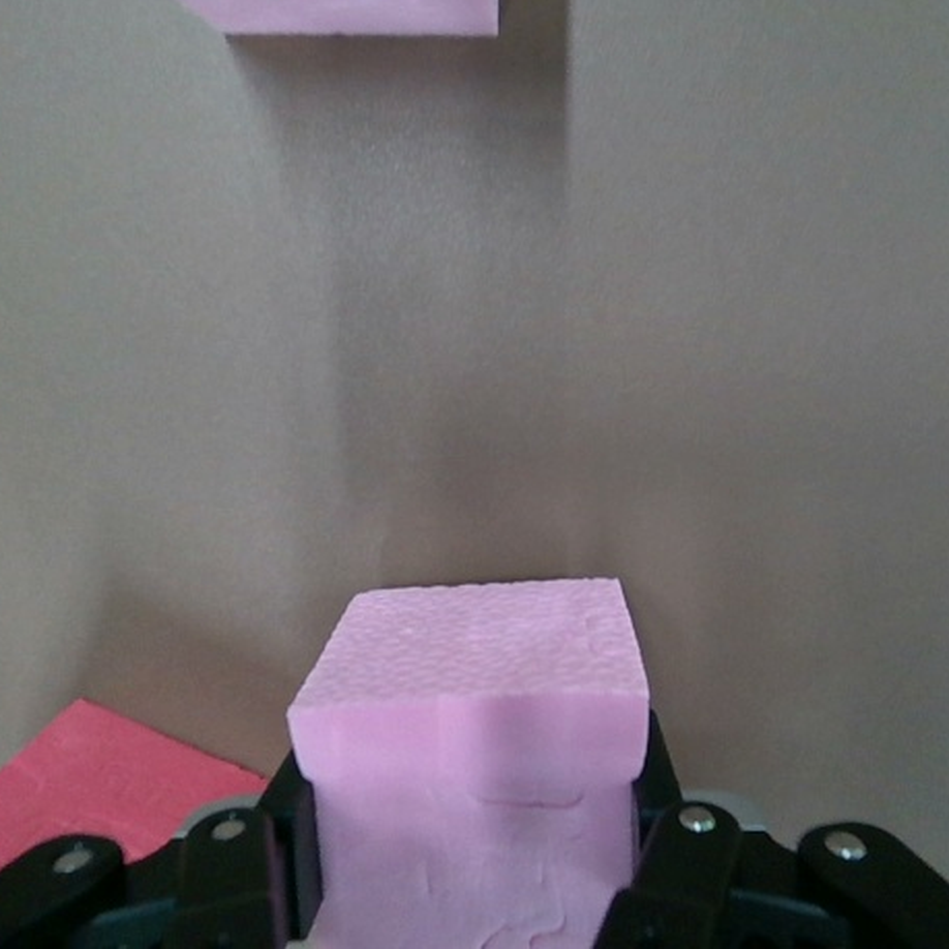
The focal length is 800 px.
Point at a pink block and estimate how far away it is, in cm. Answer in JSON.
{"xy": [470, 720], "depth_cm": 11.8}
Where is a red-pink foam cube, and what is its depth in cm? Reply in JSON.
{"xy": [102, 774], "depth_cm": 18.4}
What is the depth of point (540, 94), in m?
0.165
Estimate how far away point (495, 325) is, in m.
0.177
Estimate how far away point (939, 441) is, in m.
0.180
